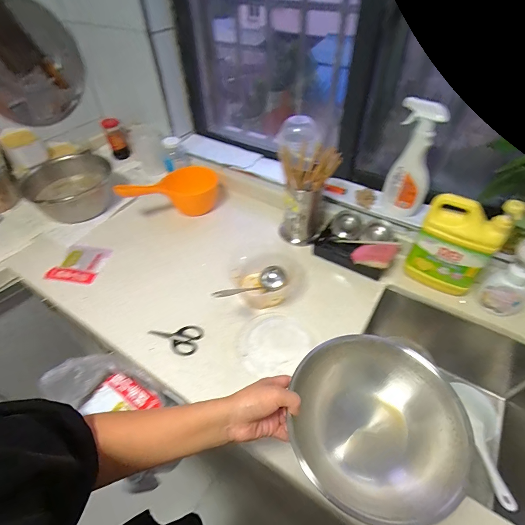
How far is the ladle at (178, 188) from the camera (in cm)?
91.9
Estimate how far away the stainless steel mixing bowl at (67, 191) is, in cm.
96.5
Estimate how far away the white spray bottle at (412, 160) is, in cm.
74.6
